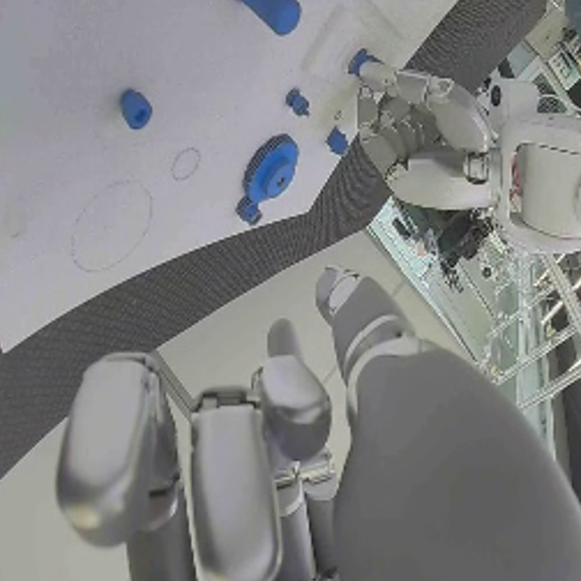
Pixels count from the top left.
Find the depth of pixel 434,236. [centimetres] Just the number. 183.3
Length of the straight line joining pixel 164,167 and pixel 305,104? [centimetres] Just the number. 12.0
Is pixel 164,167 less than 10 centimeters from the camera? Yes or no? No
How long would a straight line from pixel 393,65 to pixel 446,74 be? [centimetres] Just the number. 18.6
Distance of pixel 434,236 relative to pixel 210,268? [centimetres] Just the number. 177.1
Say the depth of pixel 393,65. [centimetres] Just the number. 31.8
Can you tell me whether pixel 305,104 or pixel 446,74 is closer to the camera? pixel 305,104
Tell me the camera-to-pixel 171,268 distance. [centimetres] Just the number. 31.6
